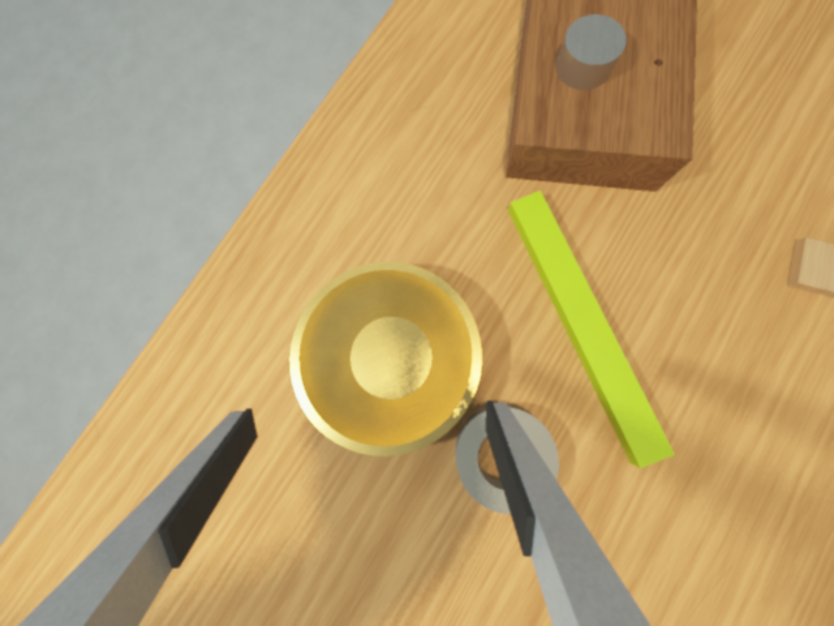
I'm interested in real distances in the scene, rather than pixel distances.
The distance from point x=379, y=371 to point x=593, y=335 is 5.1 inches.
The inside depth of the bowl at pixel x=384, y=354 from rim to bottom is 1.0 inches.
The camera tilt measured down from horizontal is 79 deg.
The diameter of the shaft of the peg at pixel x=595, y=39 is 1.3 inches.
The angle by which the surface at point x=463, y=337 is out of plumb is 37 deg.
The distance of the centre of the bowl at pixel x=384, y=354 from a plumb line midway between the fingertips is 1.1 inches.
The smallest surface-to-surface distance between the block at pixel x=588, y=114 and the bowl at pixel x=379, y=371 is 3.5 inches.
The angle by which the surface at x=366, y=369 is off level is 0 deg.
